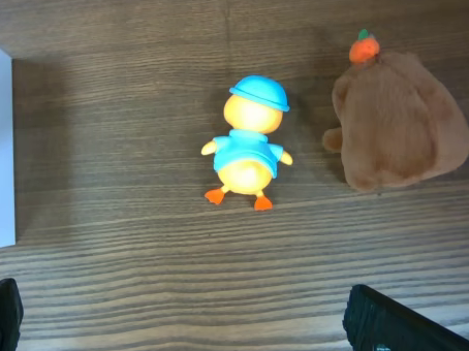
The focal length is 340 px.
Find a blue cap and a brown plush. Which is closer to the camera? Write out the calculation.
Blue cap: at (257, 88), depth ≈ 27.9 cm
Brown plush: at (402, 139), depth ≈ 24.3 cm
Depths: 24.3 < 27.9
Closer: brown plush
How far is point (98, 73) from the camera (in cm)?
33.5
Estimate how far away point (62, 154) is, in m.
0.33
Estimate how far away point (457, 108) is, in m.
0.24
